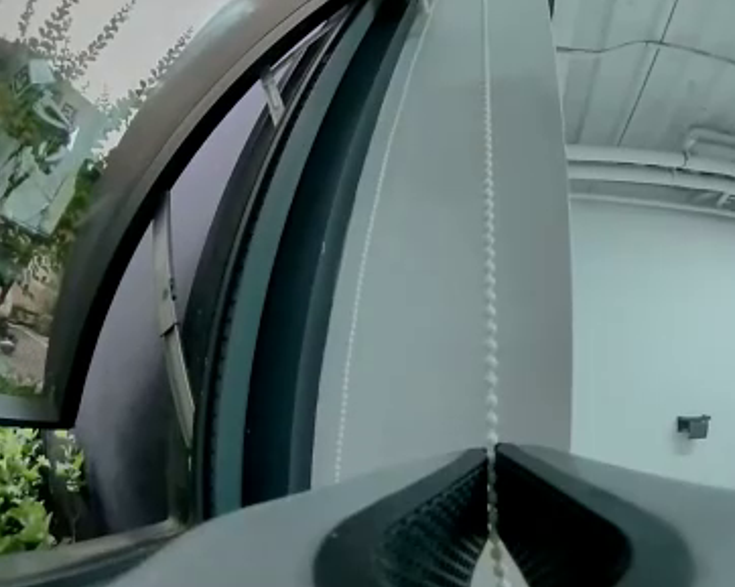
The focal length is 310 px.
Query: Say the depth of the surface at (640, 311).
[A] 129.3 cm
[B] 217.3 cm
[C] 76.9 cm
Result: [A] 129.3 cm
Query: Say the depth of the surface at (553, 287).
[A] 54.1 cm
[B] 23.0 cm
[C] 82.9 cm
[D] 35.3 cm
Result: [B] 23.0 cm
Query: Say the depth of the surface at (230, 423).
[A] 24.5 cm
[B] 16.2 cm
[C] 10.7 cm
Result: [A] 24.5 cm
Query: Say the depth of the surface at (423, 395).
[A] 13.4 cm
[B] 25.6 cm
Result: [B] 25.6 cm
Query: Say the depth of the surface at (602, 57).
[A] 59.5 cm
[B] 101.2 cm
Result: [B] 101.2 cm
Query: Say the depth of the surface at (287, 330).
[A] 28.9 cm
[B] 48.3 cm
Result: [A] 28.9 cm
